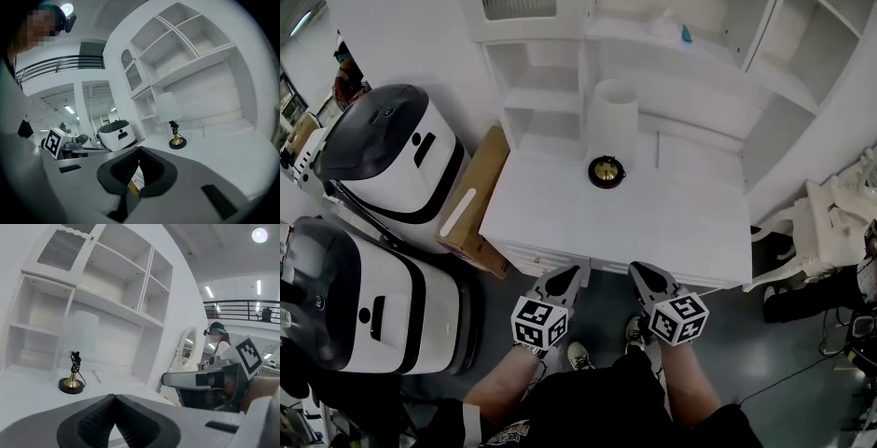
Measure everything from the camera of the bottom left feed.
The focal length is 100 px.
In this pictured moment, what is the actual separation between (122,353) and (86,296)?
55.8 cm

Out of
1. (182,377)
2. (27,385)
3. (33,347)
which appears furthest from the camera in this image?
(33,347)

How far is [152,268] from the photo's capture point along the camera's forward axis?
102.6 centimetres

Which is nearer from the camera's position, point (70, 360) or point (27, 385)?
point (27, 385)

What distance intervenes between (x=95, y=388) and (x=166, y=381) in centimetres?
46.7

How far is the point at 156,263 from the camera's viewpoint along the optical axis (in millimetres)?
938

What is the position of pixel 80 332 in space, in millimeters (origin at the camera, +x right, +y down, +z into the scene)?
(-248, -20, 377)

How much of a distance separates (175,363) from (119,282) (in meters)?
1.19

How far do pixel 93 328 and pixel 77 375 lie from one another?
0.38m

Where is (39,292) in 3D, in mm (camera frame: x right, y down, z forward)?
(-630, -319, 437)

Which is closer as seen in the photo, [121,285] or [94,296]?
[94,296]

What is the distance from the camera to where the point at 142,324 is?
0.90 metres

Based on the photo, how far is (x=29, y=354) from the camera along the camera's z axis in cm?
41.3

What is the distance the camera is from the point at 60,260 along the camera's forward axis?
342 millimetres

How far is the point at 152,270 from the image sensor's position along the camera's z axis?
105.4cm

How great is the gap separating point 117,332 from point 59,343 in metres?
0.50

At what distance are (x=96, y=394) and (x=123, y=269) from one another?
2.786ft

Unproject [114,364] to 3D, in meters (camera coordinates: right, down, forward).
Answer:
(-0.219, 0.251, 0.842)

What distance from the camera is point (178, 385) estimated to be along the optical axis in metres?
0.18

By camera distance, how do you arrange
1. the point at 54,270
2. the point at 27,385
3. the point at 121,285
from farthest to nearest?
1. the point at 121,285
2. the point at 54,270
3. the point at 27,385

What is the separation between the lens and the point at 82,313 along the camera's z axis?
0.38 meters

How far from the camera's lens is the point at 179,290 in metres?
1.44

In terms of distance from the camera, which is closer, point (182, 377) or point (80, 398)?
point (182, 377)
